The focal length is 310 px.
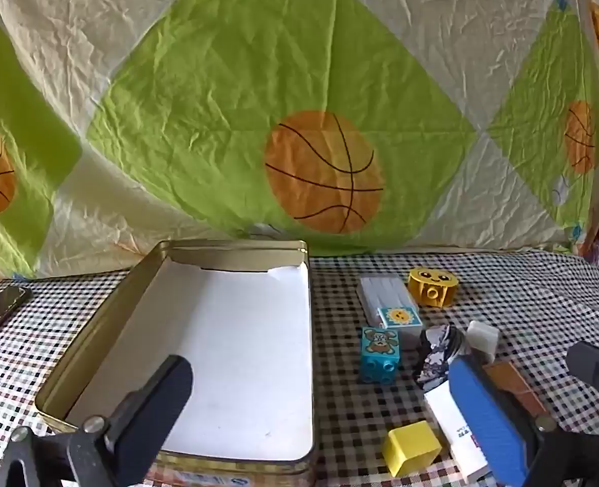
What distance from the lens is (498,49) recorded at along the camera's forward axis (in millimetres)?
332

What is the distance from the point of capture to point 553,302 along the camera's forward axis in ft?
1.100

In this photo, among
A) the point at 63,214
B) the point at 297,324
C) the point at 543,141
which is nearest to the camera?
the point at 297,324

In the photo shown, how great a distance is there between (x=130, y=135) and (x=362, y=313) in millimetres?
341

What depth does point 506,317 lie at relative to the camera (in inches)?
12.16

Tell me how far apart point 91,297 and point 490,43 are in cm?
66.7

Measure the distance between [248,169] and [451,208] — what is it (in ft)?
0.967

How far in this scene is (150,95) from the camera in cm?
29.5

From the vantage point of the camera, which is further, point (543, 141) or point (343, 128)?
point (543, 141)

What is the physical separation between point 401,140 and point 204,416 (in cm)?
37.3

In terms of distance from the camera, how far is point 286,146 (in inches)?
13.83

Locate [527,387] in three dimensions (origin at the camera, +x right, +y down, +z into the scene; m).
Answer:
(0.195, 0.120, 0.190)

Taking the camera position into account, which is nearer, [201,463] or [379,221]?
[201,463]

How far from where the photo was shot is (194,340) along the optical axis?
0.894 ft

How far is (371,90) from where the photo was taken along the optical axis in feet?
1.112

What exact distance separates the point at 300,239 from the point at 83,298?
0.309 metres

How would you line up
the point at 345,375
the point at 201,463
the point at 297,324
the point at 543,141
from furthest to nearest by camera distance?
the point at 543,141 → the point at 297,324 → the point at 345,375 → the point at 201,463

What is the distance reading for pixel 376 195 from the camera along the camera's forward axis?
393 millimetres

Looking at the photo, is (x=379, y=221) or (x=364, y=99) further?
(x=379, y=221)

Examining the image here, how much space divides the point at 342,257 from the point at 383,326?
0.197 m

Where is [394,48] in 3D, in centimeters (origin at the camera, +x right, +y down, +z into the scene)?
(11.3, -24.9, 32.1)

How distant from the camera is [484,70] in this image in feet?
1.129

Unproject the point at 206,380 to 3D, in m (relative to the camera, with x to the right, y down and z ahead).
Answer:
(-0.078, 0.110, 0.227)
